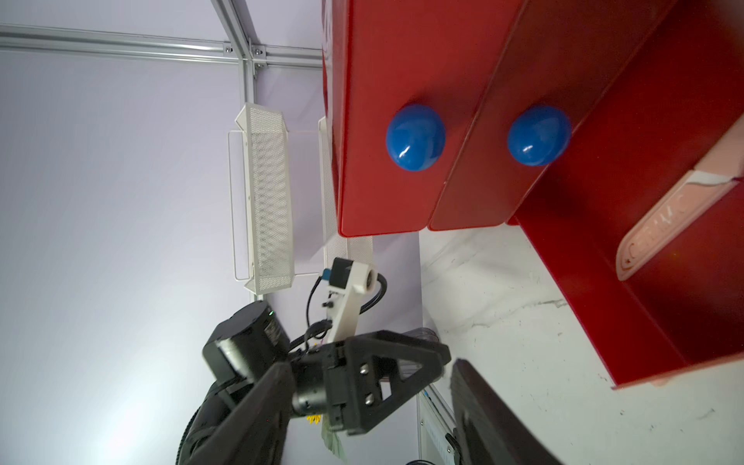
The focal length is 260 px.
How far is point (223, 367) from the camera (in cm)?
26.8
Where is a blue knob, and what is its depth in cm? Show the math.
Pixel: (417, 134)
Edge pixels: (391, 121), (440, 154)
Size in the image = √((440 - 391)² + (154 - 121)²) = 59 px
Real size ≈ 2.9 cm
Distance = focal length · real size / size in the image = 260 · 2.9 / 59 = 12.8 cm
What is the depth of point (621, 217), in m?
0.206
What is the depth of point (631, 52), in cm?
13.2
